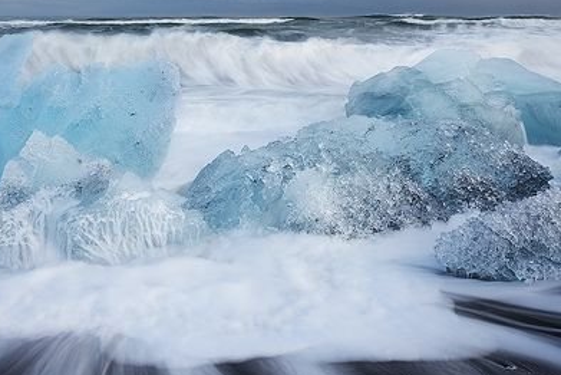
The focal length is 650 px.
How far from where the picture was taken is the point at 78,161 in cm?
355

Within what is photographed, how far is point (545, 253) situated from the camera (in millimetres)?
3000

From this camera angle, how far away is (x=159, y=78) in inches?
173

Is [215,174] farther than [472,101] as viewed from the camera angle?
No

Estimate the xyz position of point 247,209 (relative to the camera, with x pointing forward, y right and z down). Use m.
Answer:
(3.39, -0.18, 0.11)

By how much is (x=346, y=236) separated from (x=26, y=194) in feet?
5.45

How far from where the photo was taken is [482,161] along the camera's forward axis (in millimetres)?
3819

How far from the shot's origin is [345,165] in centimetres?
359

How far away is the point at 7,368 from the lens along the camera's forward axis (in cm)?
220

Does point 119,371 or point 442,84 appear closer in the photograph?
point 119,371

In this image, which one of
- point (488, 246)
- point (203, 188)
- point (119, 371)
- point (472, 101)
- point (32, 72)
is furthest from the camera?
point (32, 72)

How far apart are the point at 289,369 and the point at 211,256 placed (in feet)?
3.12

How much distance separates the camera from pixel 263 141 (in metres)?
5.76

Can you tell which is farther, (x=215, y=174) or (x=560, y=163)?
(x=560, y=163)

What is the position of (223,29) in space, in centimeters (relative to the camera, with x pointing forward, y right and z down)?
(1524, -139, -380)

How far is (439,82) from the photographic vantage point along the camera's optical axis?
5042 millimetres

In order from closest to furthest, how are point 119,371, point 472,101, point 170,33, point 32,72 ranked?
point 119,371 < point 472,101 < point 32,72 < point 170,33

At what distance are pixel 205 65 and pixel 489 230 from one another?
9252 millimetres

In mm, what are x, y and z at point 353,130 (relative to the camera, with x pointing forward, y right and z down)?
(3906, 428, -349)

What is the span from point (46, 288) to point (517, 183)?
260 centimetres

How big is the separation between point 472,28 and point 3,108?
670 inches

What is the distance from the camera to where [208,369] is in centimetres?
218

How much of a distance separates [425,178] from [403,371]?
1.69 meters
